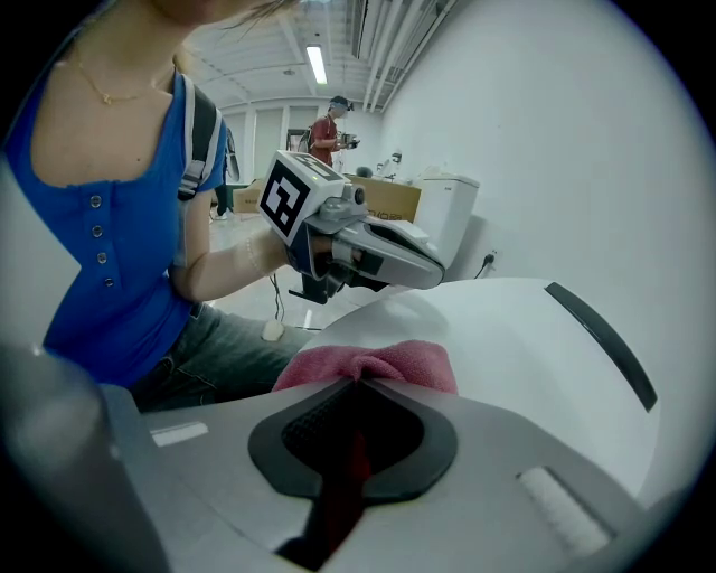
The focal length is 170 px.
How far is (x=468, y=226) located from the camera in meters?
0.755

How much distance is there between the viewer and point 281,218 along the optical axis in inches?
5.61

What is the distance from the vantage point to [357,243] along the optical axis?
0.140 meters

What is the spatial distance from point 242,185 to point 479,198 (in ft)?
14.343

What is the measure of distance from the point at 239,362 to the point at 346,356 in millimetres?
256

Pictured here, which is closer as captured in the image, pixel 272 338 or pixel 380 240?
pixel 380 240

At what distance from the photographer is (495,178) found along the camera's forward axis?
557mm

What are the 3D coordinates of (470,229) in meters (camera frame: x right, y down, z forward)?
(0.580, -0.302, 0.739)

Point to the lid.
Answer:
(538, 347)

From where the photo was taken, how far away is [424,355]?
106mm

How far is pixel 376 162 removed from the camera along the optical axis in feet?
10.604

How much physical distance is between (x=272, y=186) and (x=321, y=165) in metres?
0.060

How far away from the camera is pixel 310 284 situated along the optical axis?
200 millimetres

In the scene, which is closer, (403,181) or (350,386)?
(350,386)

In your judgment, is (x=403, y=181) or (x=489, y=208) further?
(x=403, y=181)

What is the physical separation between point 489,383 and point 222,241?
244.1 cm

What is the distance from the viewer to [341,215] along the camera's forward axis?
0.152m

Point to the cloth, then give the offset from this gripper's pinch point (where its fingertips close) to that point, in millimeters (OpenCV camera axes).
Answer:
[368, 364], offset (15, -3, 1)

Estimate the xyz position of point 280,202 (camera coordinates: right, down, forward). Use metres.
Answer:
(-0.069, -0.079, 0.136)
